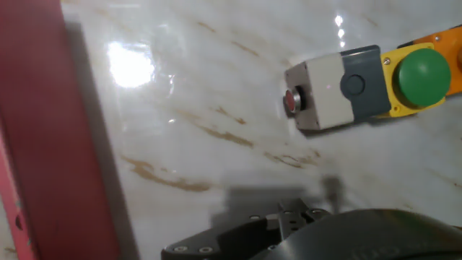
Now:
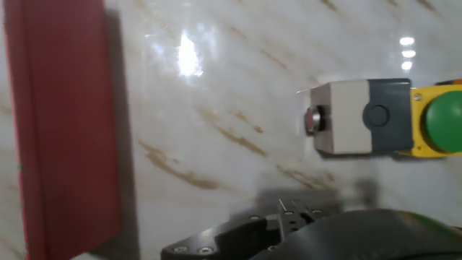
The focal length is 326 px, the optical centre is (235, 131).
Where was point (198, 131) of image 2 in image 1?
[181, 133]
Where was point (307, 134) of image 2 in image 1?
[288, 116]
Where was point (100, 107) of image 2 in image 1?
[76, 126]
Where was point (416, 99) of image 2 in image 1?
[386, 63]
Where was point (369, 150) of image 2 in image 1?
[352, 119]
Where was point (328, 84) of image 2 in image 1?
[304, 63]
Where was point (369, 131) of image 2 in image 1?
[349, 101]
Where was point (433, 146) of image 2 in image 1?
[407, 105]
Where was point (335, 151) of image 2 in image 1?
[321, 126]
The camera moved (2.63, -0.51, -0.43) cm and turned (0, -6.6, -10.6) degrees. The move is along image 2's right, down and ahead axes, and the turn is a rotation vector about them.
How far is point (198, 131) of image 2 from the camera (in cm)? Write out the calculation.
Match in image 1: (181, 133)
Lens distortion: small
With the camera's turn undone = (181, 133) rotated by (0, 6.6, 10.6) degrees = (219, 127)
Parallax in x = 219 - 198 = 21 px
Pixels from centre = 219 - 235 = -16 px
Depth = (focal length * move right - pixels from centre * move ahead) / parallax = (326 * 2.63 - (-16) * (-0.43)) / 21 = (857.38 - 6.88) / 21 = 850.5 / 21 = 40.5 cm
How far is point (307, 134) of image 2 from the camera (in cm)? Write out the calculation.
Match in image 1: (288, 116)
Lens distortion: small
With the camera's turn undone = (288, 116) rotated by (0, 6.6, 10.6) degrees = (329, 129)
Parallax in x = 329 - 307 = 22 px
Pixels from centre = 329 - 235 = 94 px
Depth = (focal length * move right - pixels from centre * move ahead) / parallax = (326 * 2.63 - 94 * (-0.43)) / 22 = (857.38 - (-40.42)) / 22 = 897.8 / 22 = 40.8 cm
